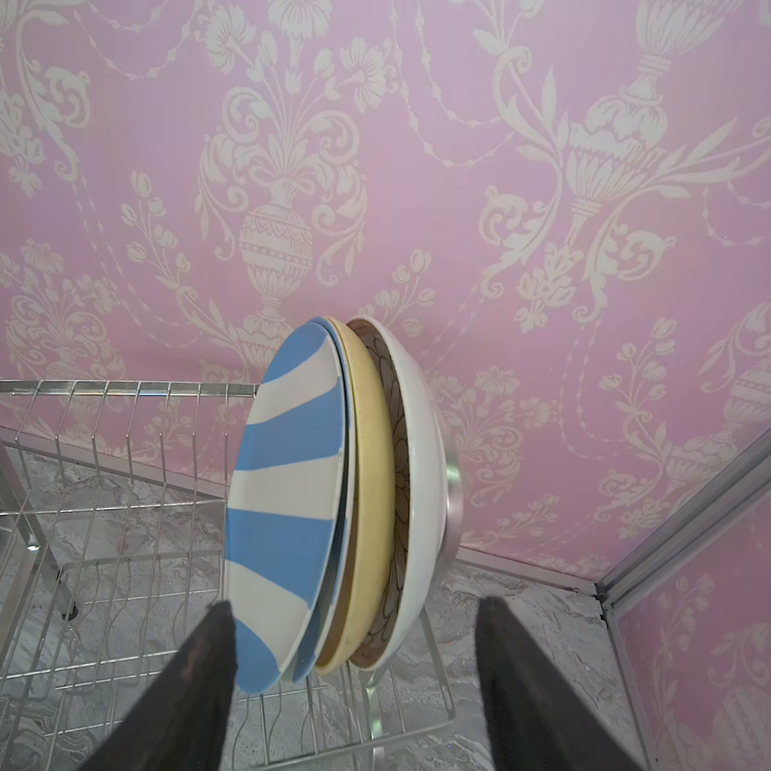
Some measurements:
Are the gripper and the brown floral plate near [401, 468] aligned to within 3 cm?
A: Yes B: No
B
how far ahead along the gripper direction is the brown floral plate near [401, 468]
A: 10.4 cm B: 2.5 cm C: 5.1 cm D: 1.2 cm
A
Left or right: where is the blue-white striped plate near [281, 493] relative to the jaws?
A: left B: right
A
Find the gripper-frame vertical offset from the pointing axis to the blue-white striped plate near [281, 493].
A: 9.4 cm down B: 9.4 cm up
A
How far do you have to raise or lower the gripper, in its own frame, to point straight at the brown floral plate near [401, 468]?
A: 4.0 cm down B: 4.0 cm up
A
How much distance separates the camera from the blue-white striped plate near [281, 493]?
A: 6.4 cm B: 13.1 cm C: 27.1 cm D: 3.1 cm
C
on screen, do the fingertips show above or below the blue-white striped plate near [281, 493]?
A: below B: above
A
